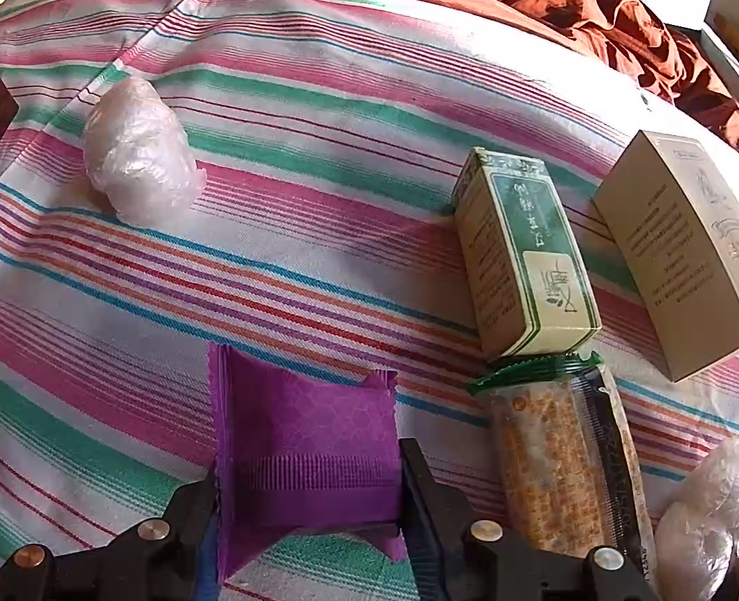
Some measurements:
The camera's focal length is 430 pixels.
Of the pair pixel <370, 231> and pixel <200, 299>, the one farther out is pixel <370, 231>.
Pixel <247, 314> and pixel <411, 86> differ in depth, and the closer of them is pixel <247, 314>.
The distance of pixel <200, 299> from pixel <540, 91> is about 0.225 metres.
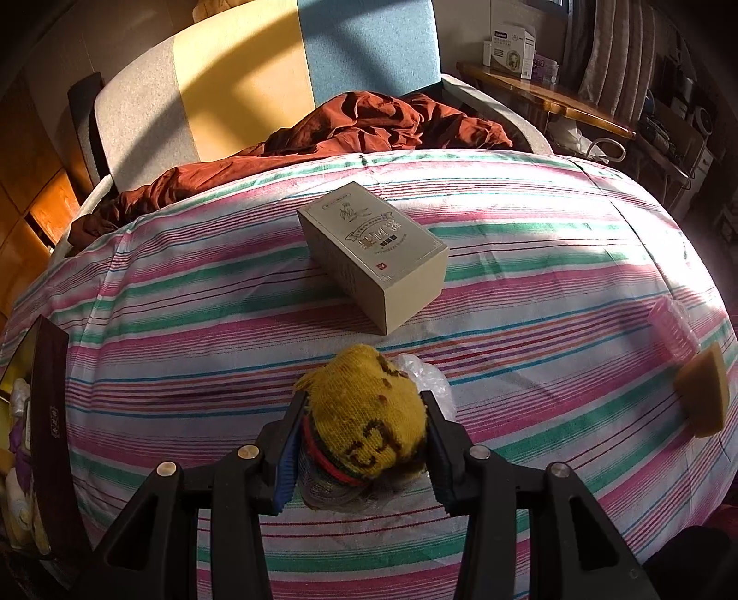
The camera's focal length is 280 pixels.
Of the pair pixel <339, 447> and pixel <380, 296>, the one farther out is pixel <380, 296>.
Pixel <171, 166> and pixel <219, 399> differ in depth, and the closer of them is pixel <219, 399>.
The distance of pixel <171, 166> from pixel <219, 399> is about 0.902 metres.
